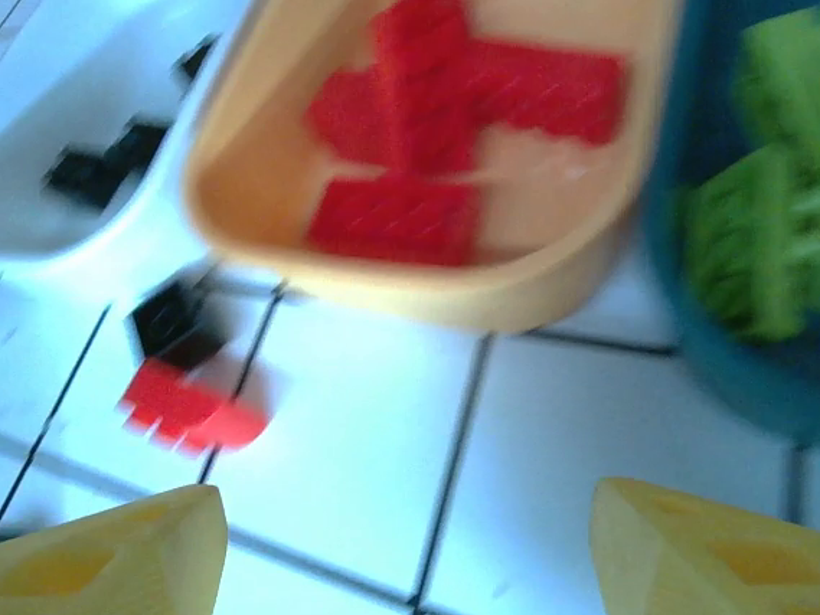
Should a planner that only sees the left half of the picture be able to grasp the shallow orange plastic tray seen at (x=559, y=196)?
no
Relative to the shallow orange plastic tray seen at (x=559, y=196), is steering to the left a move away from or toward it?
away from
